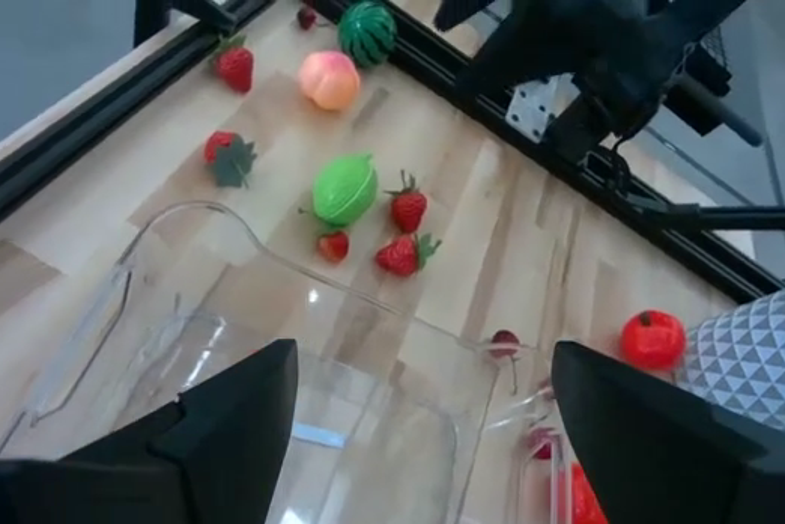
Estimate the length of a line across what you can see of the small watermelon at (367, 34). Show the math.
Physical size ≈ 6.0 cm
Endpoints: (337, 34), (396, 34)
Size in the image = 396 - 337 = 59 px
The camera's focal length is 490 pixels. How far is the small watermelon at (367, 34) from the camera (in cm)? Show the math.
Distance from the camera = focal length * physical size / size in the image = 490 * 6.0 / 59 = 49.8 cm
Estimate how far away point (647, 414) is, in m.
0.074
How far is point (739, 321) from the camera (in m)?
0.463
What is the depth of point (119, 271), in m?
0.319
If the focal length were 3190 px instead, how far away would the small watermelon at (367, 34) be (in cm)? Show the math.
Distance from the camera = focal length * physical size / size in the image = 3190 * 6.0 / 59 = 324.4 cm
